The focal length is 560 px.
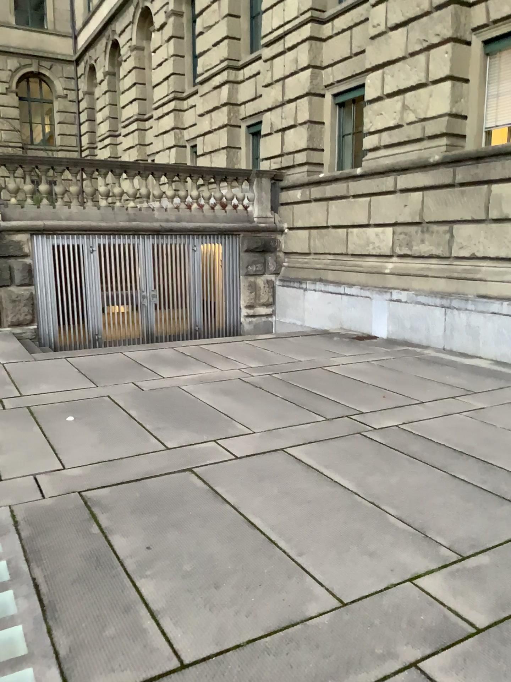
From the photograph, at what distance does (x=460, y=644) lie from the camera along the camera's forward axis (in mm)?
2172

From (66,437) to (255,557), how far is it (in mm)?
2193

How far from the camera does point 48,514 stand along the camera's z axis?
3154 millimetres

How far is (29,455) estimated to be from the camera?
3996 mm

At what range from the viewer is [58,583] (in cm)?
253

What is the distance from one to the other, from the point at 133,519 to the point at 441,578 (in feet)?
5.33

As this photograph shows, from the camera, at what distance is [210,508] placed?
3266mm

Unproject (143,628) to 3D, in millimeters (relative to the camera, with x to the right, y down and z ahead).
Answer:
(-441, 1174, 2248)

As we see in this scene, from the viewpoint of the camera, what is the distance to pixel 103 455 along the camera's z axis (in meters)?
4.02

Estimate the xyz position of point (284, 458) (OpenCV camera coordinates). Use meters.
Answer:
(0.22, 0.89, 4.04)

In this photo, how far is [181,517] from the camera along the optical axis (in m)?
3.16

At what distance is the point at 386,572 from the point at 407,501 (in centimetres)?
78

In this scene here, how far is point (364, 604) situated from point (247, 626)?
0.52 meters

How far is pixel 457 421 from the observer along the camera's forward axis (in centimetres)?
477

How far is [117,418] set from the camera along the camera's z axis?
15.8 ft

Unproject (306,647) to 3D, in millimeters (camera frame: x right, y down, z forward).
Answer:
(197, 1194, 2150)
